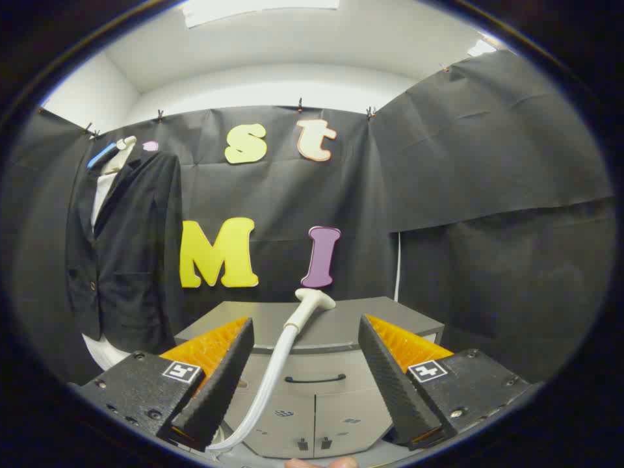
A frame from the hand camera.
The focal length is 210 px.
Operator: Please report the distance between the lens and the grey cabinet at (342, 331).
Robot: roughly 377 millimetres
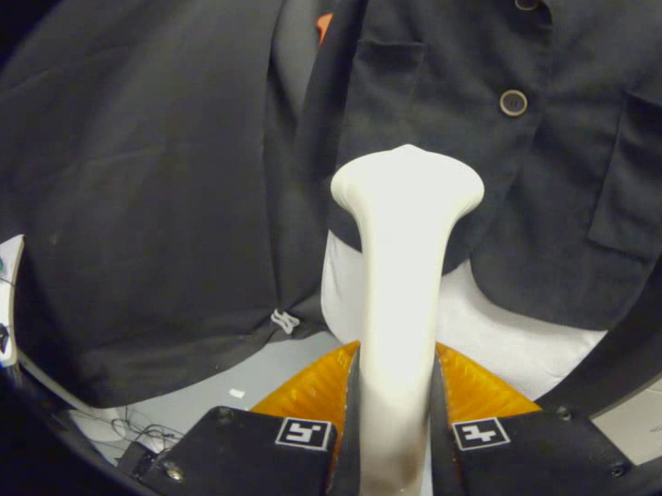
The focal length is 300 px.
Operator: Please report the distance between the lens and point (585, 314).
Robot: roughly 176 millimetres
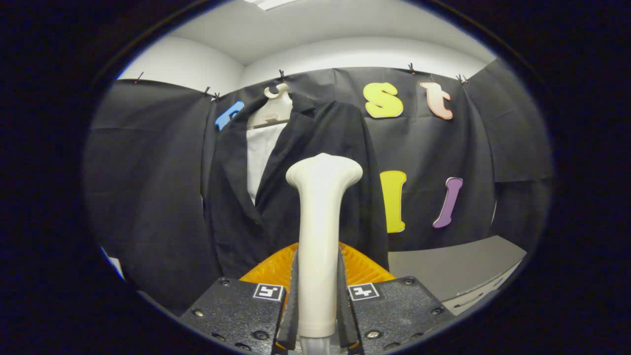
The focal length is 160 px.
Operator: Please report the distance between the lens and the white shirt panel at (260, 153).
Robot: roughly 331 millimetres
